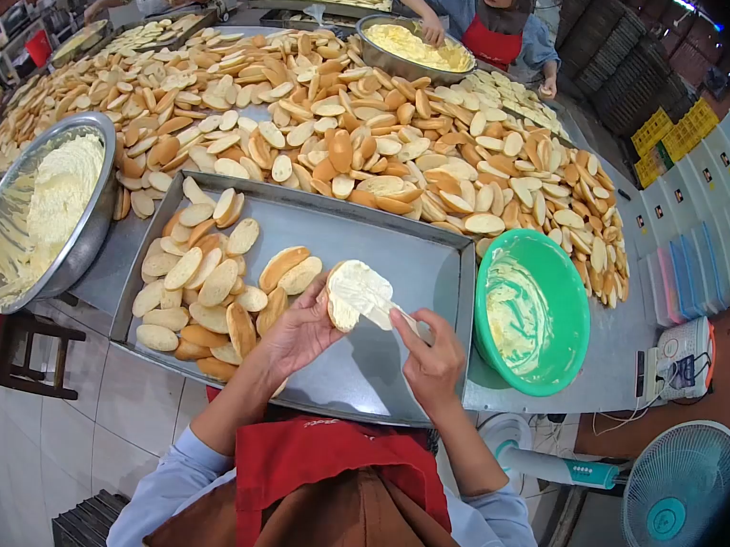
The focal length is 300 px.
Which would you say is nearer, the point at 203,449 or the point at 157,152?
the point at 203,449

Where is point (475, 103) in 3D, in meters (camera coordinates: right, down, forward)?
(0.318, -0.464, 0.674)

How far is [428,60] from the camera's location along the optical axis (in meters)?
0.663

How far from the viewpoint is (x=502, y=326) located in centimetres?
51.2

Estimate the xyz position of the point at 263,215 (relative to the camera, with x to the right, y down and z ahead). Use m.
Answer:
(-0.195, -0.111, 0.535)

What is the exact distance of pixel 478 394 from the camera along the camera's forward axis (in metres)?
0.516

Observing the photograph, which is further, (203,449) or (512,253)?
(512,253)

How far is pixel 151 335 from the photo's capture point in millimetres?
387

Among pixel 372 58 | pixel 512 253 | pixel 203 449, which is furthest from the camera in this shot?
pixel 372 58

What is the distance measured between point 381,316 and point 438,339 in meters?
0.073

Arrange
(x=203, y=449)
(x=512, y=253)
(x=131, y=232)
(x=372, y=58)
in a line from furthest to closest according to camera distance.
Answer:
(x=372, y=58), (x=512, y=253), (x=131, y=232), (x=203, y=449)

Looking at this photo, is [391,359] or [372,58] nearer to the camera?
[391,359]

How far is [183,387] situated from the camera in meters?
0.906

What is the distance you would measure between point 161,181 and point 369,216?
1.438 feet

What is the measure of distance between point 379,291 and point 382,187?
28.8 cm

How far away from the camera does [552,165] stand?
0.675 meters

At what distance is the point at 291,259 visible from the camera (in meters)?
0.500

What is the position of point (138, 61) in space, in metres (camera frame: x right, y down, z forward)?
(-0.712, -0.699, 0.544)

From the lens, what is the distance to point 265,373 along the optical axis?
1.067ft

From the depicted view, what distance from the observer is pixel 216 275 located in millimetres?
416

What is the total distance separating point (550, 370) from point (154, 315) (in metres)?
0.749

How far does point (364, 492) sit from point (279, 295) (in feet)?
1.091

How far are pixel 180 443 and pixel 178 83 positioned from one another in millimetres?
823
